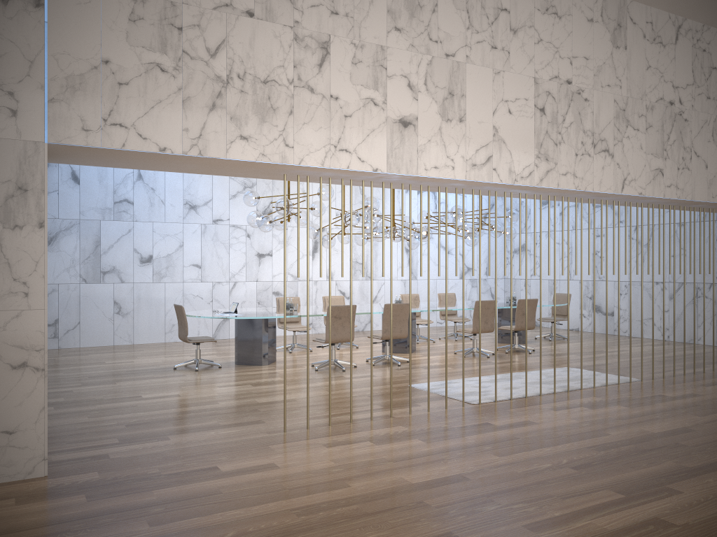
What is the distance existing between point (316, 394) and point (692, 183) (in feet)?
19.4

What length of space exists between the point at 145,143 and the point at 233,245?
28.5 feet

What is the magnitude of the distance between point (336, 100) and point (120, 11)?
1.98 m

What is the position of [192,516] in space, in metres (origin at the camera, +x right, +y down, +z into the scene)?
(-1.04, 1.56, 3.90)

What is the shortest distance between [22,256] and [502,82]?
507 cm

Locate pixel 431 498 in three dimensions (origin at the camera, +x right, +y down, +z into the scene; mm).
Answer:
(495, 1556, 4202)

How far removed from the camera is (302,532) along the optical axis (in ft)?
12.0

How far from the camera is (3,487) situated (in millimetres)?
4415

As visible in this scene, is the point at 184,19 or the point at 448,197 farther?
the point at 448,197

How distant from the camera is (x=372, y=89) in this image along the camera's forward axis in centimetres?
605

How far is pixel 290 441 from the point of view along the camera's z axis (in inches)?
219

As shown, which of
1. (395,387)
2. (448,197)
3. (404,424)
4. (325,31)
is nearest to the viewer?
(325,31)

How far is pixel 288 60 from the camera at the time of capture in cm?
561

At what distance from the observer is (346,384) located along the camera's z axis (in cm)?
831

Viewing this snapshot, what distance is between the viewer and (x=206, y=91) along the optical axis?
5.24m

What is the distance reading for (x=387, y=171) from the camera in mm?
6134

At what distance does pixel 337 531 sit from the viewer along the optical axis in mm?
3667

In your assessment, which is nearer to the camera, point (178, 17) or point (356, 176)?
point (178, 17)

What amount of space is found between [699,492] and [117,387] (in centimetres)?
665

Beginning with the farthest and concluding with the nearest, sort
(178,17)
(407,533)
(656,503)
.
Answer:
(178,17)
(656,503)
(407,533)

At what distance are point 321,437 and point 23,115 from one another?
3.61m

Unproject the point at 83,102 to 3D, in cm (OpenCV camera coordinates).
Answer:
(-211, -128, 477)

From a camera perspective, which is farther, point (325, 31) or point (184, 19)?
point (325, 31)
